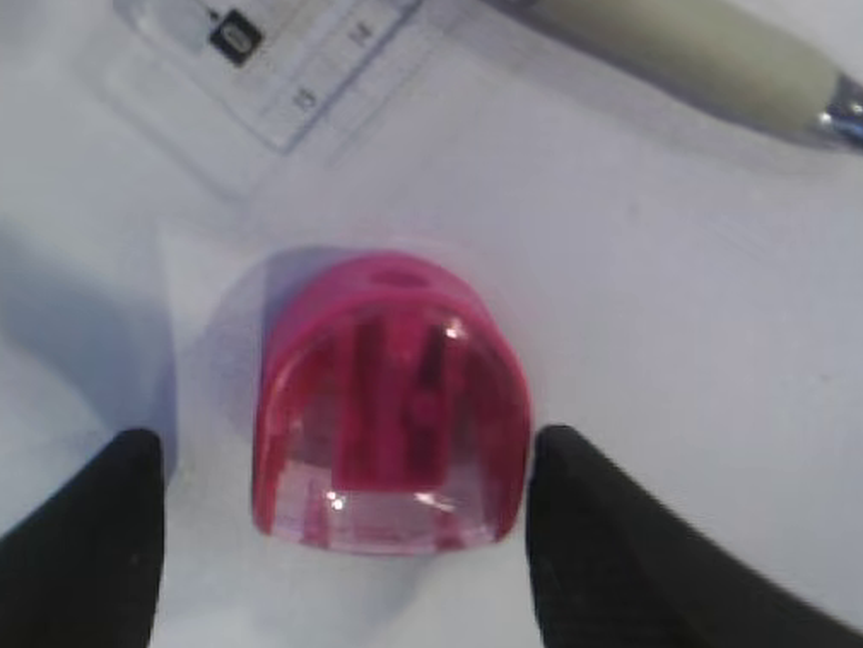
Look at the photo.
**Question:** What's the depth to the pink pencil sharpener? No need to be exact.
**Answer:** around 4 inches

